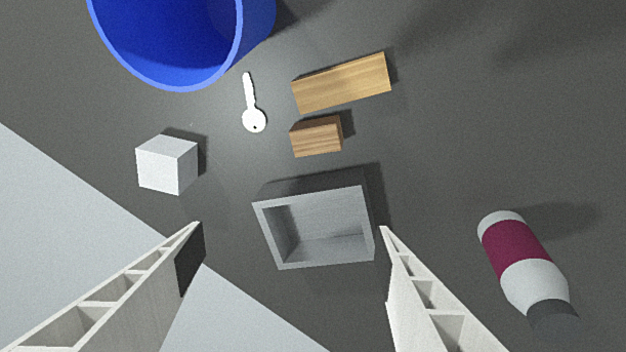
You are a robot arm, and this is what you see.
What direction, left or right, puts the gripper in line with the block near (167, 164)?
left
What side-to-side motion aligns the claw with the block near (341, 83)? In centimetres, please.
right by 3.0 cm
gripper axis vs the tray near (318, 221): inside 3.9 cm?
no
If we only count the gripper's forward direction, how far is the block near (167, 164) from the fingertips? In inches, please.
6.7 in
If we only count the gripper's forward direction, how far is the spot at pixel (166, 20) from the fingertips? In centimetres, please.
13.3 cm
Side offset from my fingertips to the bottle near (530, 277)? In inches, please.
right by 6.6 in
